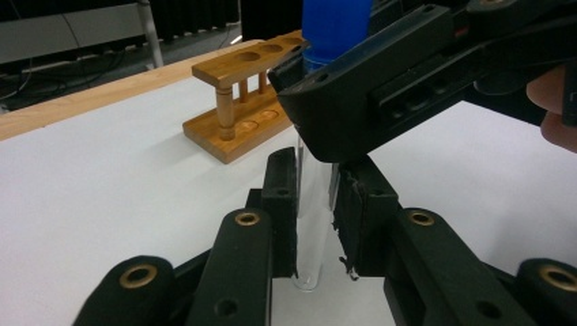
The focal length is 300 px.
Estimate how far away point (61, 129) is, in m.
0.304
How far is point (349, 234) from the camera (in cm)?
8.5
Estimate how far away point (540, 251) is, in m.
0.223
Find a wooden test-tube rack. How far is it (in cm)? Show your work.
Pixel: (246, 118)
Edges: (232, 53), (262, 142)
Size in pixels = √((262 - 232)² + (142 - 53)²) = 94 px
Real size ≈ 8.9 cm
Distance = focal length · real size / size in pixels = 300 · 8.9 / 94 = 28.4 cm
